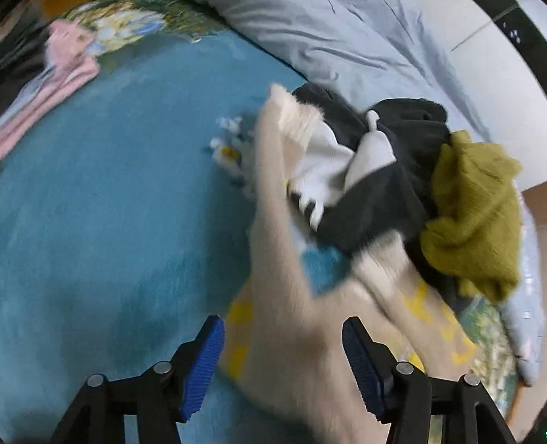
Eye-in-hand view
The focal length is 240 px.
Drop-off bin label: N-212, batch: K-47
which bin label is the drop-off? The drop-off bin label is N-212.
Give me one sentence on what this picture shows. A black two-part gripper is over a pile of crumpled fabric items in beige, black, white and olive, lying on a blue cover with floral patterning.
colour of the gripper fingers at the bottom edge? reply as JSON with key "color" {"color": "black"}
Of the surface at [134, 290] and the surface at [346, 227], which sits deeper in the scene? The surface at [346, 227].
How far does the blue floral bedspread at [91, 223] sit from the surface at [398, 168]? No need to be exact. 329 mm.
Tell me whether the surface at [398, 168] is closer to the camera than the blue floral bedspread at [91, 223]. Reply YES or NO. NO.
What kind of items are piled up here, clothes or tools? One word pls Clothes
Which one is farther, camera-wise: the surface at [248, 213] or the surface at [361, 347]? The surface at [248, 213].
